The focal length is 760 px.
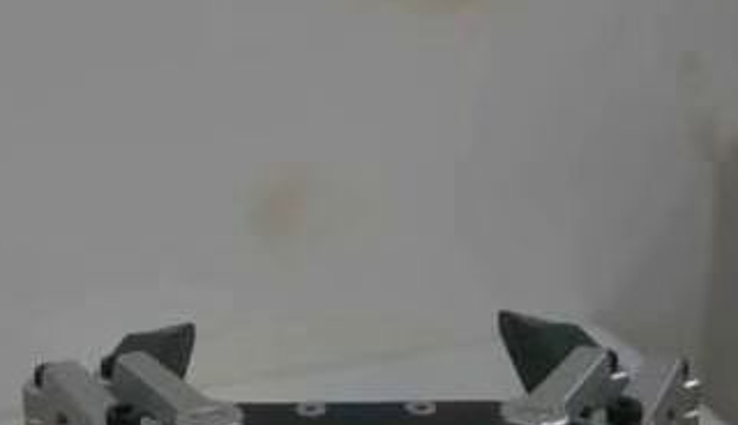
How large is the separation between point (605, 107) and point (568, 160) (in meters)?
0.054

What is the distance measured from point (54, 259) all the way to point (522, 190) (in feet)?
1.277

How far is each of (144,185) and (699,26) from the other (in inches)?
18.98

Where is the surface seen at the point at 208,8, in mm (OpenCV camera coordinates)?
(-126, -160, 580)

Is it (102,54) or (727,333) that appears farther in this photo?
(727,333)

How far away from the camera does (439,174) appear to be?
25.10 inches

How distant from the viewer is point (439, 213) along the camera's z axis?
0.644m

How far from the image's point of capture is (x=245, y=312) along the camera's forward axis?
63.2 cm

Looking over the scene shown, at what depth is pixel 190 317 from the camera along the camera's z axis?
625mm

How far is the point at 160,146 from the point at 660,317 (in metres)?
0.456

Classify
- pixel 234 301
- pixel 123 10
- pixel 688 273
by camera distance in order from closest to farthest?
pixel 123 10 → pixel 234 301 → pixel 688 273

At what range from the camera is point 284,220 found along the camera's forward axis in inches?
24.52

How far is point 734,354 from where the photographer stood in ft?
2.343

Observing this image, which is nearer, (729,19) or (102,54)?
(102,54)

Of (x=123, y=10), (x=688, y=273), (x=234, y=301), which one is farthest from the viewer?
(x=688, y=273)

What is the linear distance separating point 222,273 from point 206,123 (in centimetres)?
12.4

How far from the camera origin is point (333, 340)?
2.129ft

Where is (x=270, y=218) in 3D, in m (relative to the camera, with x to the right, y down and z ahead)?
(-0.081, 0.004, 0.620)

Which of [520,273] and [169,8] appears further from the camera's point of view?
[520,273]

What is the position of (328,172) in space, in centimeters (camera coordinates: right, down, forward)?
(-3.4, -3.4, 62.1)

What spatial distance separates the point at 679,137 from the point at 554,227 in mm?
132

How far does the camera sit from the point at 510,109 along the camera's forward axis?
637 millimetres

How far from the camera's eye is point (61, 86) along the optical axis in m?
0.572
